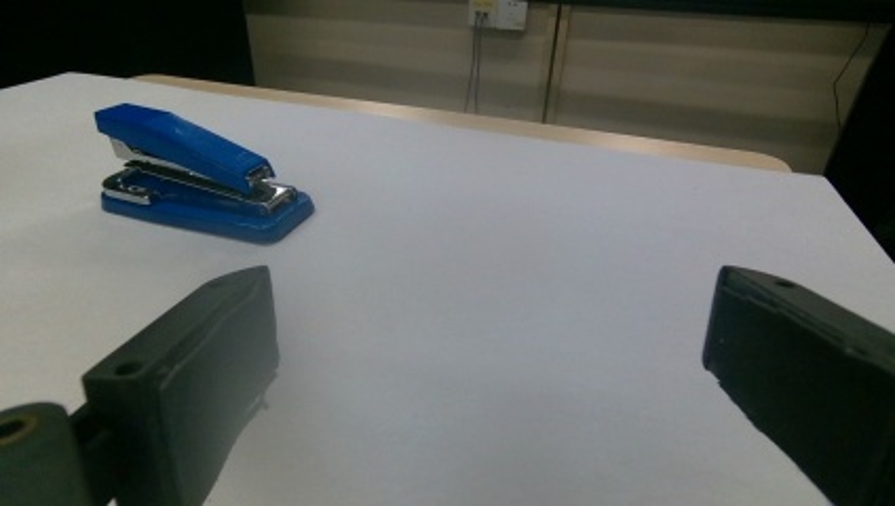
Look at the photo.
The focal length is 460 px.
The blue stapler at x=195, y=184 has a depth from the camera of 10.7 in.
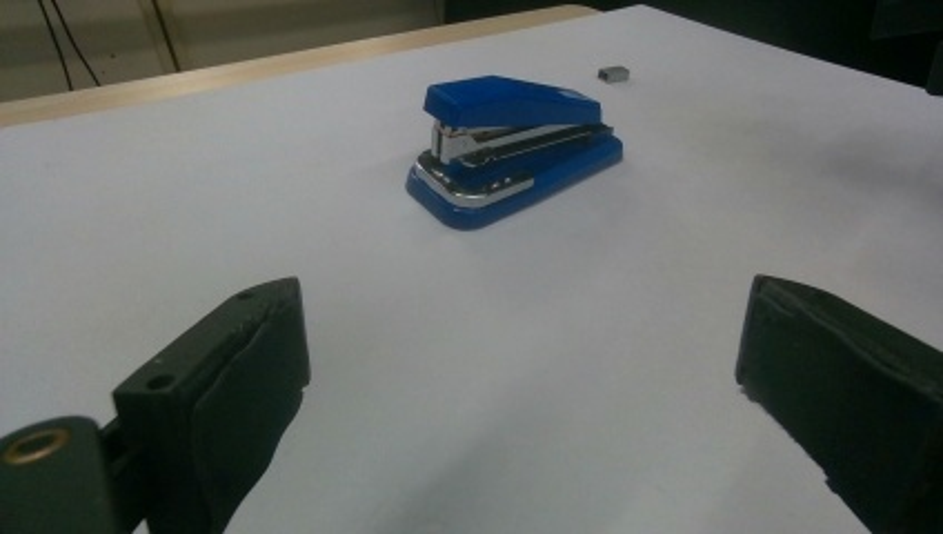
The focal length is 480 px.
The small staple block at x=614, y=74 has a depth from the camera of 15.5 in.
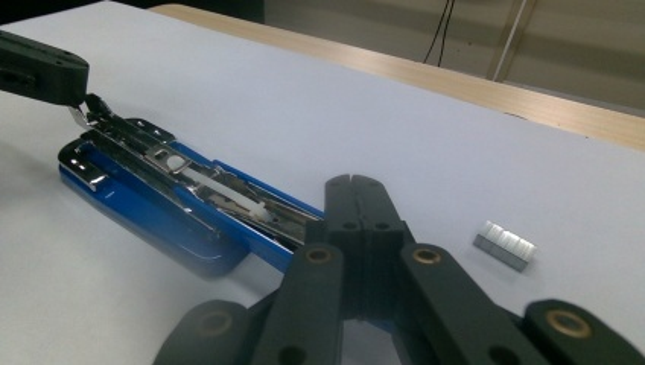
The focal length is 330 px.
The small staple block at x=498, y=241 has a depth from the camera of 6.1 in.
